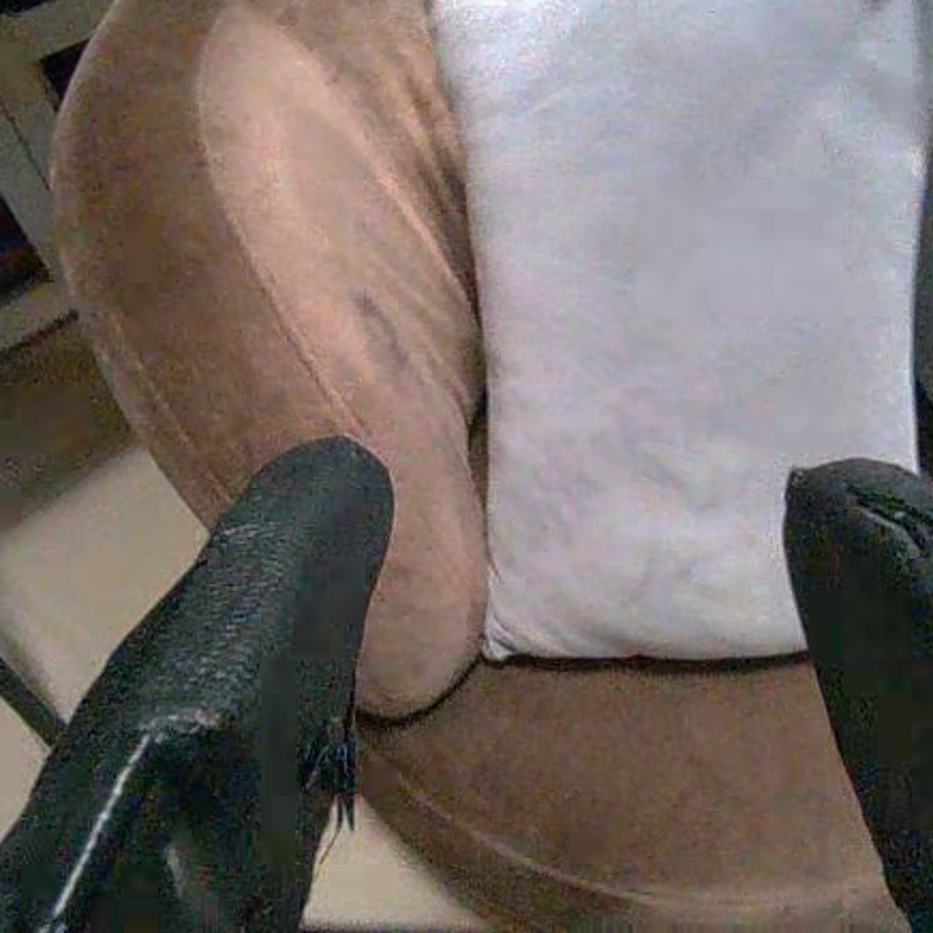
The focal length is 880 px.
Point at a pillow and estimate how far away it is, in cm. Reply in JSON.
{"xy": [683, 86], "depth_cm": 43.6}
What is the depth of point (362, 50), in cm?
58.1
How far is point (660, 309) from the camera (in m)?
0.458
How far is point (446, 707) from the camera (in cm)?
53.4
